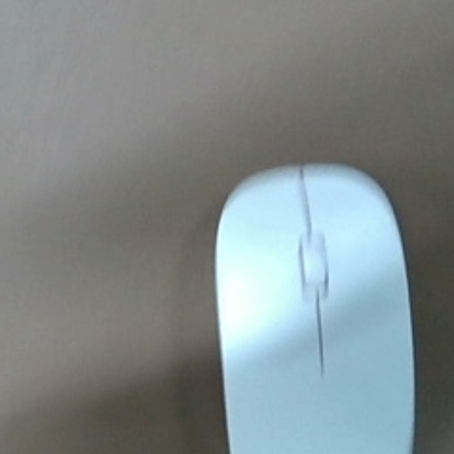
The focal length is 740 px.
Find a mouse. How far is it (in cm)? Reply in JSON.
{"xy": [308, 251], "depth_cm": 20.3}
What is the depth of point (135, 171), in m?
0.232
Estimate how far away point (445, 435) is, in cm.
25.0
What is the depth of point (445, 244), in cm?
23.9
